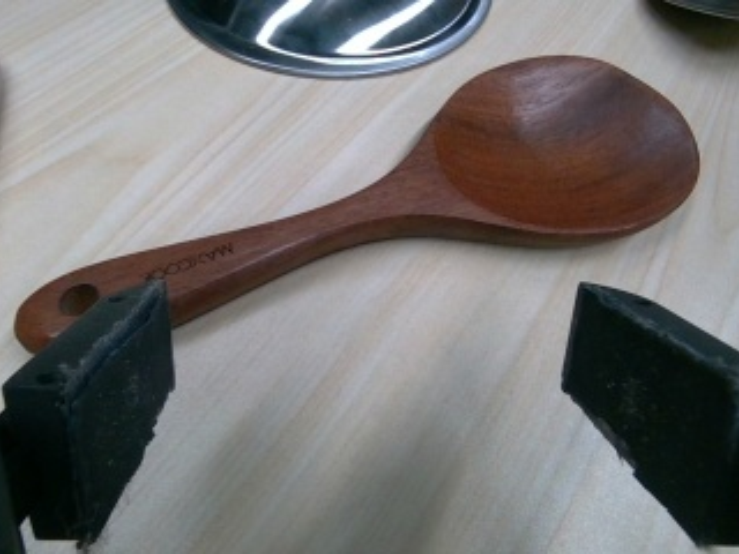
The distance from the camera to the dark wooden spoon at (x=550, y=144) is one hundred seventy-four millimetres.
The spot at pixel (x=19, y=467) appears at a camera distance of fifty-seven millimetres.
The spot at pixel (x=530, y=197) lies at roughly one hundred fifty-nine millimetres from the camera.
